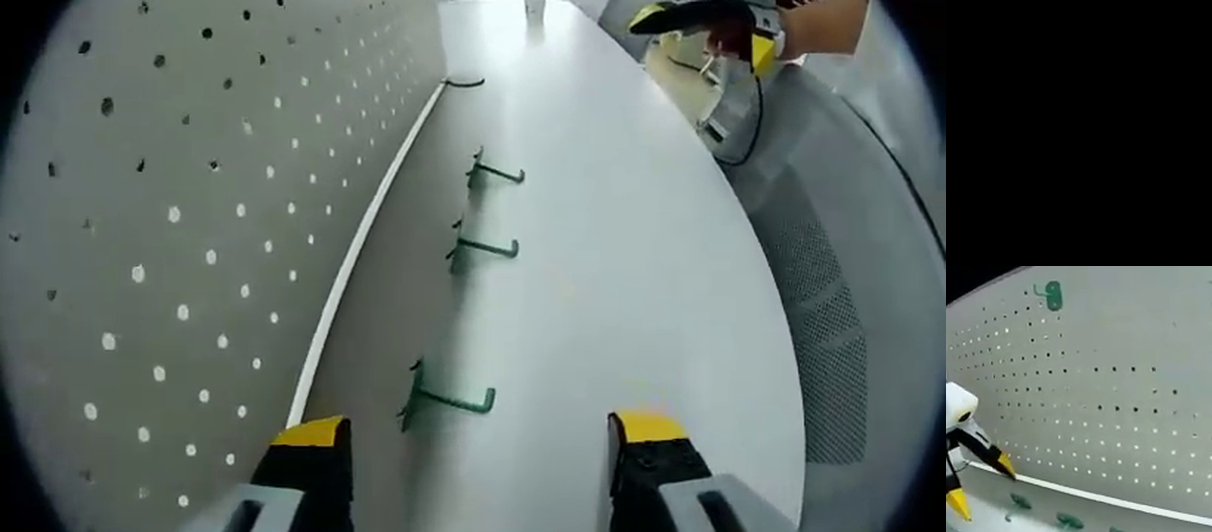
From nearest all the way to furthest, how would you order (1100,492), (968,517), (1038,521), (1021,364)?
(968,517), (1038,521), (1100,492), (1021,364)

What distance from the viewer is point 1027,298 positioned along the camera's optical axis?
374mm

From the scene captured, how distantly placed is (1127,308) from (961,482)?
18.08 inches

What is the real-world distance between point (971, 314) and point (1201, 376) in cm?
40.6

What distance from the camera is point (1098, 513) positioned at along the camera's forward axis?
14.01 inches

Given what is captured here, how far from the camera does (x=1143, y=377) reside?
1.029 ft

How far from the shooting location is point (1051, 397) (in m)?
0.395

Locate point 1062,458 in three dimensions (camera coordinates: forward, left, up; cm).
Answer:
(41.2, 2.6, -9.6)

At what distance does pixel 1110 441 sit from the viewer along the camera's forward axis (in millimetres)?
358

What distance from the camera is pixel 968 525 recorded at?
0.341 m

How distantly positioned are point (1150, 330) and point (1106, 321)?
5.8 centimetres

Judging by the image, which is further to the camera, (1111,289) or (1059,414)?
(1059,414)

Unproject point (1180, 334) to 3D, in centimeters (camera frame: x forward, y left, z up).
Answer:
(27.7, -11.7, 7.8)

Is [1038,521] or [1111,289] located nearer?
[1111,289]

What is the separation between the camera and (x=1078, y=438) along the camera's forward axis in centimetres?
38.5

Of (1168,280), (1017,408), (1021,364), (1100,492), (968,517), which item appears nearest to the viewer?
(1168,280)

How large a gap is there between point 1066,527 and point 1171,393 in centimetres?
22.8

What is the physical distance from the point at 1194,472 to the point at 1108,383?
161 mm

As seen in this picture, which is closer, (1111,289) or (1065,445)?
(1111,289)

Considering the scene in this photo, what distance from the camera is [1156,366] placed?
0.988ft

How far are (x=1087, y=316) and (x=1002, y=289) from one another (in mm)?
165

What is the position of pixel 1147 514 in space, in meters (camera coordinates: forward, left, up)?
(0.340, -0.104, -0.163)

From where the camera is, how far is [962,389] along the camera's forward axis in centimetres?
33.1
